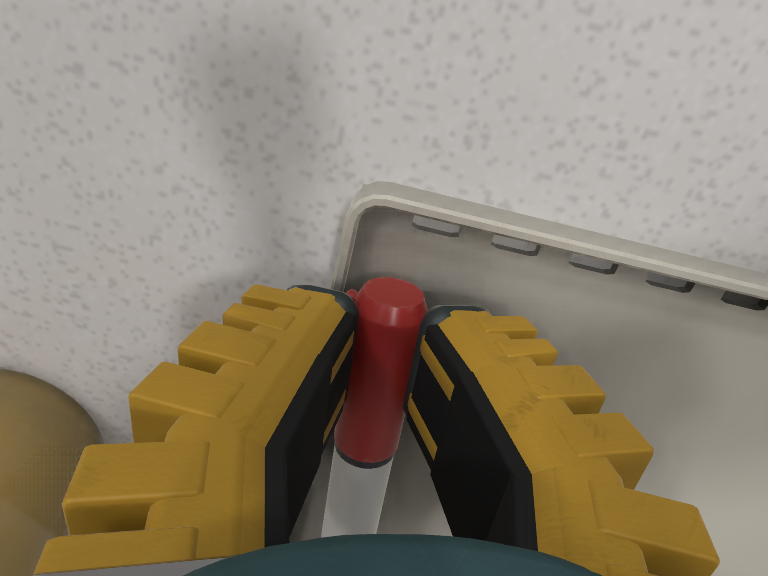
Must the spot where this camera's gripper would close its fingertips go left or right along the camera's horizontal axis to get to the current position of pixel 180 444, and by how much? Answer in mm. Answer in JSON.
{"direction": "left", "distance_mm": 28}

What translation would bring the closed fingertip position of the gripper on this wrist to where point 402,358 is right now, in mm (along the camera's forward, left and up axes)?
(1, -5, 4)

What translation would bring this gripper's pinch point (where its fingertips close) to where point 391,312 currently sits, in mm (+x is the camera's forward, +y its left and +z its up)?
(-4, -2, 15)

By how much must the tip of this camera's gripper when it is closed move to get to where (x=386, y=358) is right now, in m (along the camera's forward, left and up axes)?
(0.000, -0.001, 0.004)

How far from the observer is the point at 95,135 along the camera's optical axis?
0.119 m

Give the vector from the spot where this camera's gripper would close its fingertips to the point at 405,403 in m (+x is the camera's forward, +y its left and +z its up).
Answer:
(0.010, -0.006, -0.008)

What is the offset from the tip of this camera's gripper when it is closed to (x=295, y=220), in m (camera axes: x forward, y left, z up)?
(0.009, 0.022, 0.037)

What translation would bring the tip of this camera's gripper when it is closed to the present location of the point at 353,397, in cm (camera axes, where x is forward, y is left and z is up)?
(0.9, 0.7, -0.6)

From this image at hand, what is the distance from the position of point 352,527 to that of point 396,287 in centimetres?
7.5

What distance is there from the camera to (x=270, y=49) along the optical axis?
0.108 meters

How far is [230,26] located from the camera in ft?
0.348

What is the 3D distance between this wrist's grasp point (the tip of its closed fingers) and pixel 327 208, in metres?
0.043

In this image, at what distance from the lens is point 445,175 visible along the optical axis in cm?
11.8

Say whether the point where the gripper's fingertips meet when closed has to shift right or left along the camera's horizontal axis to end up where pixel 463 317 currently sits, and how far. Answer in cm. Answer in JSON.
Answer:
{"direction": "right", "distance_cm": 1.8}

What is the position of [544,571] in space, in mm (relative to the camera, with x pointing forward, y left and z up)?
(43, -14, -24)

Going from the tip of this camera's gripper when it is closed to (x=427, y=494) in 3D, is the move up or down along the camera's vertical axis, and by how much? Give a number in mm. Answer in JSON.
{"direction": "down", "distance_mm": 46}

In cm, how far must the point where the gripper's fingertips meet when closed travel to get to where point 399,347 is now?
0.8

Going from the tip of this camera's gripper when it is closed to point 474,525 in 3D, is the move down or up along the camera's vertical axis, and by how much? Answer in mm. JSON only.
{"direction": "down", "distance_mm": 21}

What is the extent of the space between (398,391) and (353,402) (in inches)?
0.46
